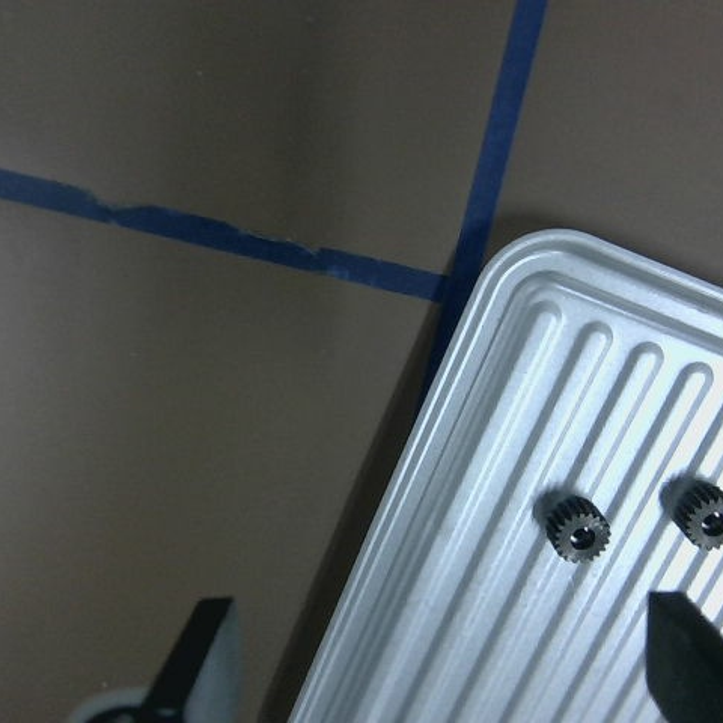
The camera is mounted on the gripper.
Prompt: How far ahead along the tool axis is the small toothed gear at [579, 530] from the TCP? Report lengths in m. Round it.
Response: Roughly 0.10 m

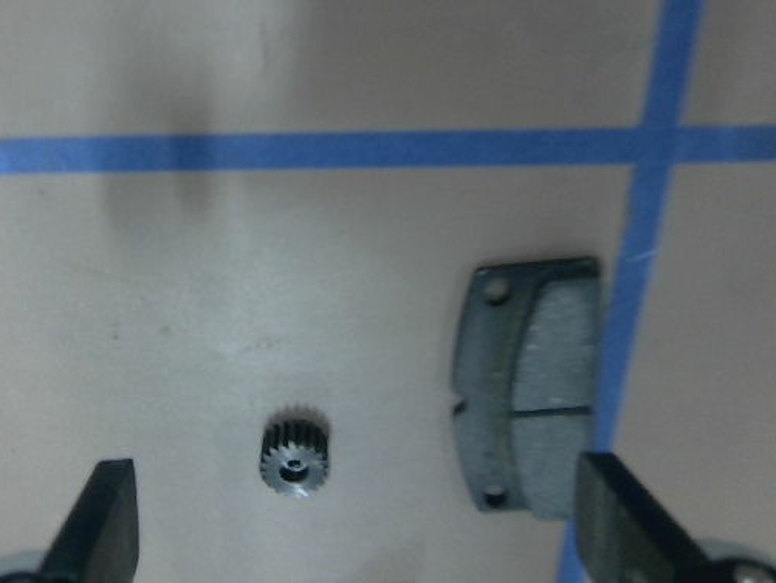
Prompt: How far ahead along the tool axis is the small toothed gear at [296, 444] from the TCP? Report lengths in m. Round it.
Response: Roughly 0.05 m

